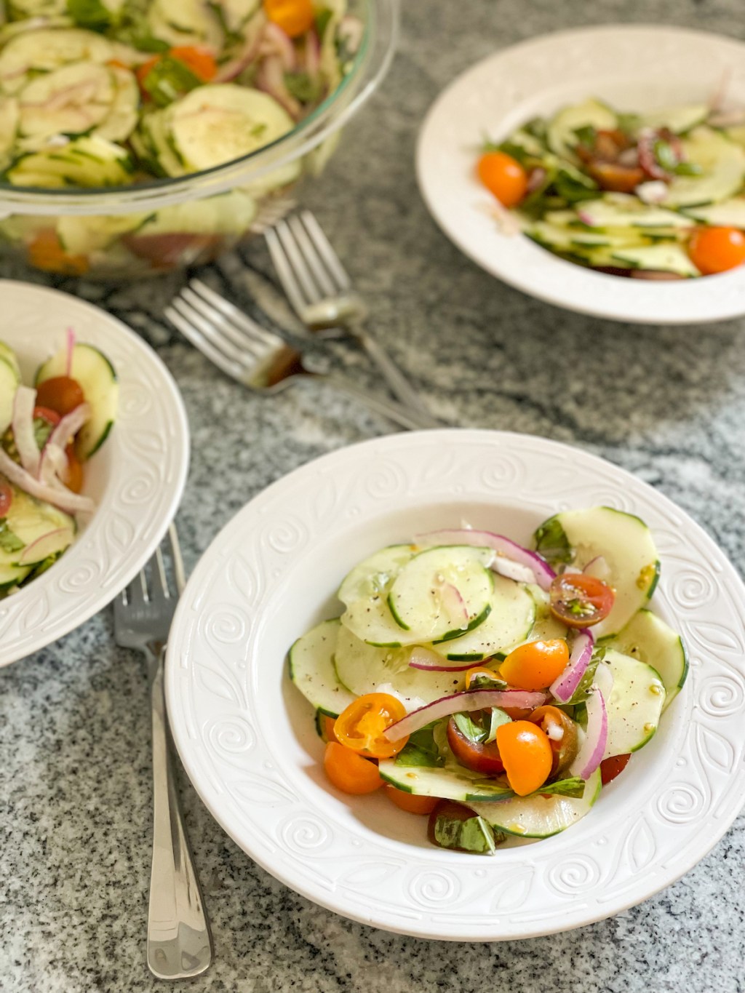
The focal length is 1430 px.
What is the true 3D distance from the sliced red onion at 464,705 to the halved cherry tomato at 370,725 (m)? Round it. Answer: 0.04 m
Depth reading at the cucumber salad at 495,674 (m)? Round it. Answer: 0.54 m
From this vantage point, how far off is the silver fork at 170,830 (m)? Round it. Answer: 0.54 m
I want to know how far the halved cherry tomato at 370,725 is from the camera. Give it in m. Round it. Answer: 0.52 m
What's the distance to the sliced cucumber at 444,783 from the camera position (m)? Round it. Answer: 0.52 m
